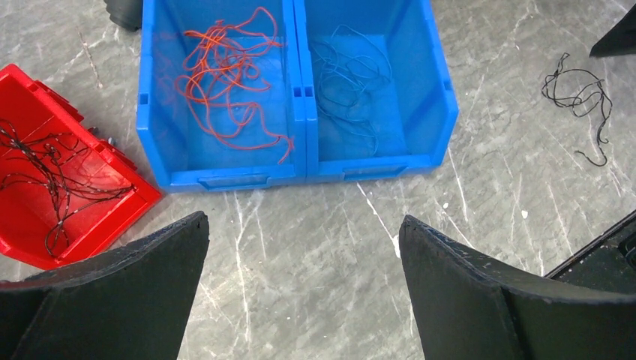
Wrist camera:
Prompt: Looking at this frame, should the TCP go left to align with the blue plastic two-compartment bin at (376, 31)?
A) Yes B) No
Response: B) No

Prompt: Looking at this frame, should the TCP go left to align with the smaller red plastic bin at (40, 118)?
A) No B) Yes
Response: B) Yes

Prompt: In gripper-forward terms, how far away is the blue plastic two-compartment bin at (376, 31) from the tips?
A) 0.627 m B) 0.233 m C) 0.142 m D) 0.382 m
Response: D) 0.382 m

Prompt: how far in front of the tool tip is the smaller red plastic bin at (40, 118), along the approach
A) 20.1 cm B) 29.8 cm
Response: A) 20.1 cm

